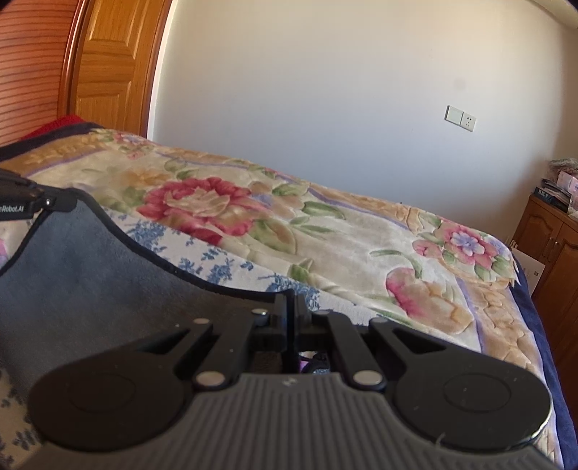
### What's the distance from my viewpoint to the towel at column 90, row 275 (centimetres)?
17.2 cm

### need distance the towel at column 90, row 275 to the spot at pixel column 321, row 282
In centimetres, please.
25.7 cm

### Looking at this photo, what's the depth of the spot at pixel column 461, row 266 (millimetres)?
484 mm

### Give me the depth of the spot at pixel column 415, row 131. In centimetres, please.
114.2 cm

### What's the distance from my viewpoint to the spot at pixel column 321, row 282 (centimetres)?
33.0 cm

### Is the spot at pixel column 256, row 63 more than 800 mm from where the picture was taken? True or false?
True

